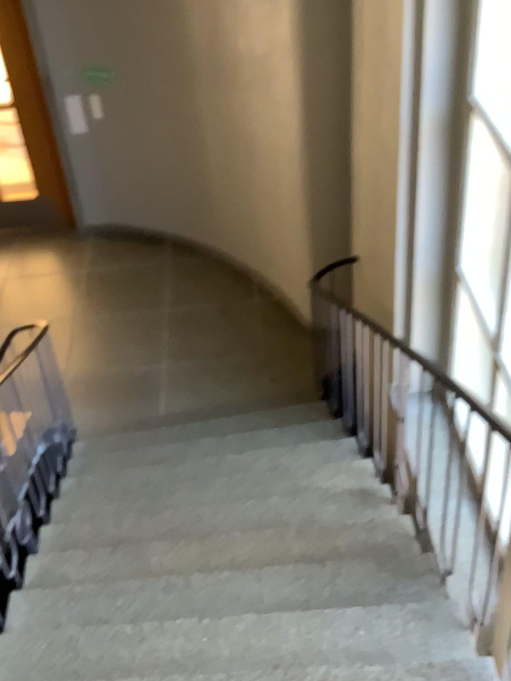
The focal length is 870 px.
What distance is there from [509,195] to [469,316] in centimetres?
63

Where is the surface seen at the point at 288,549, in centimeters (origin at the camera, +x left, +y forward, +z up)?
(-13, 357, -85)

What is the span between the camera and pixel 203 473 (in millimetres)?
4497

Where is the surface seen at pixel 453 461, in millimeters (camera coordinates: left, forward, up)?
(-688, 3081, -419)

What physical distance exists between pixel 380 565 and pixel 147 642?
958 millimetres

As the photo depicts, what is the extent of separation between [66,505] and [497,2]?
296 centimetres

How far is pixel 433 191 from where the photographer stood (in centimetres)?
391

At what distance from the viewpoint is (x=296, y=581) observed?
3295 millimetres

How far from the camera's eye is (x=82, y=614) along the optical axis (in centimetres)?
312

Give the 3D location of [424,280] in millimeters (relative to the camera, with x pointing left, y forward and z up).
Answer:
(-816, 4210, 292)

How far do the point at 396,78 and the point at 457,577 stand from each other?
6.73 feet

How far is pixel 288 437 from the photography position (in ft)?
16.1

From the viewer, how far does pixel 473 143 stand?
385 cm

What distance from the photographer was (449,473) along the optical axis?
314 centimetres

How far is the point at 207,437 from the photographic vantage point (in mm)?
5023

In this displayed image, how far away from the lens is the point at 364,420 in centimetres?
439
